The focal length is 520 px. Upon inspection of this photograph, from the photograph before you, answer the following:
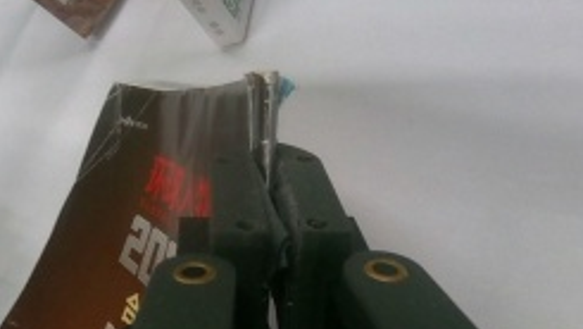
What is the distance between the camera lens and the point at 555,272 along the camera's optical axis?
170 millimetres

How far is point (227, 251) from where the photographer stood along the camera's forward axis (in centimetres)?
7.8

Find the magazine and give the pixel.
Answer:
[174, 141]

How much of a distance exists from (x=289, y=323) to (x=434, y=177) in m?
0.126

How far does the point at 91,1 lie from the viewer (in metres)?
0.317

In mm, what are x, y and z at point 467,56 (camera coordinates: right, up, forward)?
(67, 42, 211)

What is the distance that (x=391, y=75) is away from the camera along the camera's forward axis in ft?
0.727

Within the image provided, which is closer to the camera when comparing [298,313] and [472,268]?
[298,313]

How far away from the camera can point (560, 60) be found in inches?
7.68

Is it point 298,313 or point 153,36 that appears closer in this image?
point 298,313

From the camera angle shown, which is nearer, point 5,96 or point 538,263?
point 538,263

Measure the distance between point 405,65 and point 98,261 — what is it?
15.8cm

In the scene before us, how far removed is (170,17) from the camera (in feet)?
0.992

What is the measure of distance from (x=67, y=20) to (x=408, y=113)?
0.735 ft

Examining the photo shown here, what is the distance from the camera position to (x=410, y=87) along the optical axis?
0.215 meters

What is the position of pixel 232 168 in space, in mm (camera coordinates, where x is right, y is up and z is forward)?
(-12, -1, 104)

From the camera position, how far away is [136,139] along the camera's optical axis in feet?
0.790

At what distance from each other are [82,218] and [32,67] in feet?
0.559
